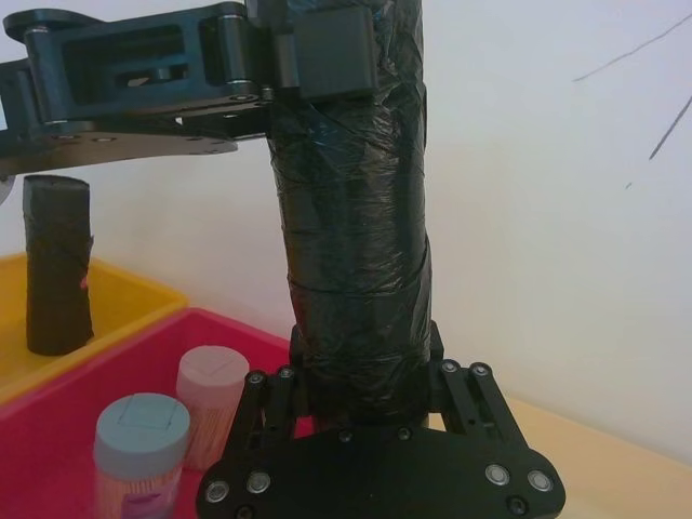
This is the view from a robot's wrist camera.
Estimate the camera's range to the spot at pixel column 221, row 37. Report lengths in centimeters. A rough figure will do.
About 10 centimeters.
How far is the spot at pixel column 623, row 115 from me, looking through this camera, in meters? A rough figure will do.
About 0.33 meters.
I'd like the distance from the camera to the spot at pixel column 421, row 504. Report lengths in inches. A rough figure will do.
About 4 inches.
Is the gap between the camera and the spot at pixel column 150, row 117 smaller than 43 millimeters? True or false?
False.
